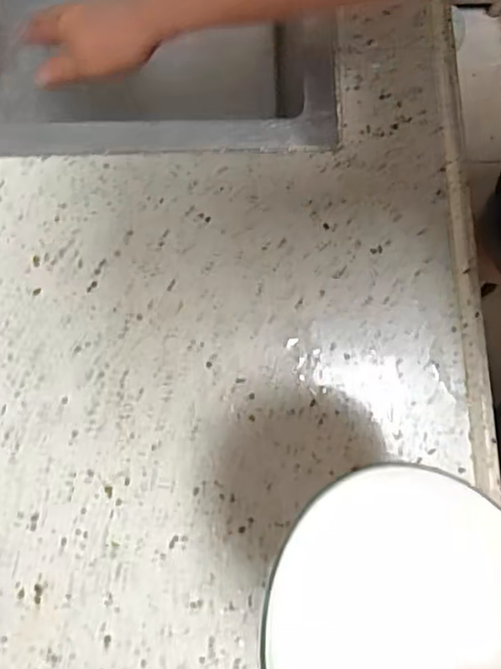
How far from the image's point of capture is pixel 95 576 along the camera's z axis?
0.449 meters

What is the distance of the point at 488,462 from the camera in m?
0.435

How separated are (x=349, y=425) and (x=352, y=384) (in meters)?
0.025

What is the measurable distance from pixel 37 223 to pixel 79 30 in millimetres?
138

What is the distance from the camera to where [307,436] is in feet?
1.444

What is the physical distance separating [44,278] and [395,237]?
24.4 centimetres

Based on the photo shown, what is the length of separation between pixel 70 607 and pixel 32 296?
19.1cm

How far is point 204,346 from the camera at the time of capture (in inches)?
17.44

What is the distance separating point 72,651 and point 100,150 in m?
0.312

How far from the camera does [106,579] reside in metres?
0.449

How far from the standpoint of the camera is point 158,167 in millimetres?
441

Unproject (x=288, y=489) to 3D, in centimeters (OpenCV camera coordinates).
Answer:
(2.4, 8.8, 43.7)

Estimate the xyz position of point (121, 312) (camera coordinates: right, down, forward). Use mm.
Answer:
(-87, -20, 444)

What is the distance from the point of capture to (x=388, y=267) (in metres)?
0.442

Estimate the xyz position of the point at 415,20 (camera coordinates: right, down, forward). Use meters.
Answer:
(0.125, -0.236, 0.436)

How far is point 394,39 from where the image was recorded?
439mm

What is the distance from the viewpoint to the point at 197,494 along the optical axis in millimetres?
445

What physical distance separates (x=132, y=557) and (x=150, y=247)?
19.2cm
